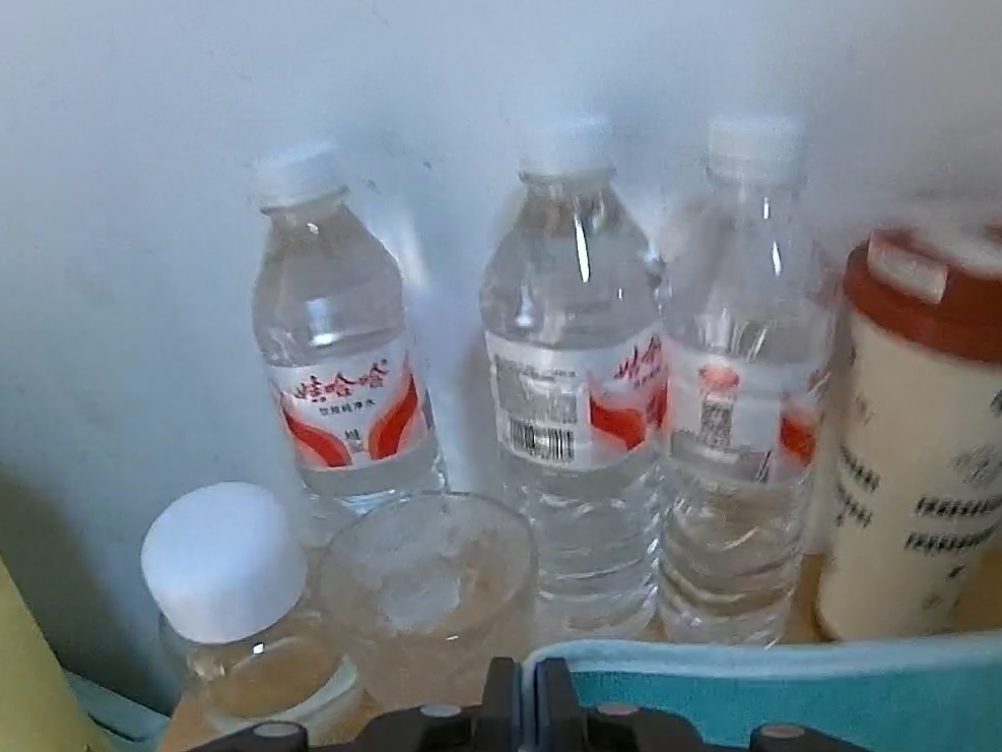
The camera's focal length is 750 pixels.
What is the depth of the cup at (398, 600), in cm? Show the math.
Physical size ~ 8.5 cm
Edges: (320, 605), (534, 593)
Size in pixels = sqrt((534 - 320)**2 + (605 - 593)**2) = 214 px
Depth = focal length * physical size / size in pixels = 750 * 8.5 / 214 = 29.8 cm
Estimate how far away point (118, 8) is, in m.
0.233
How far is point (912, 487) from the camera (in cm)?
24.9
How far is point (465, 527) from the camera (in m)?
0.307
